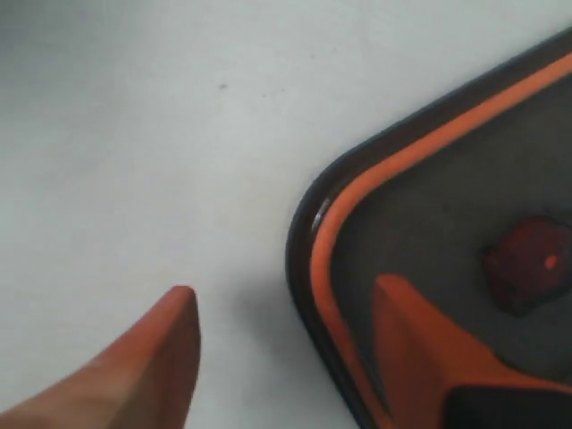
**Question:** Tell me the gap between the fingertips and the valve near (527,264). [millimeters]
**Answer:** 109

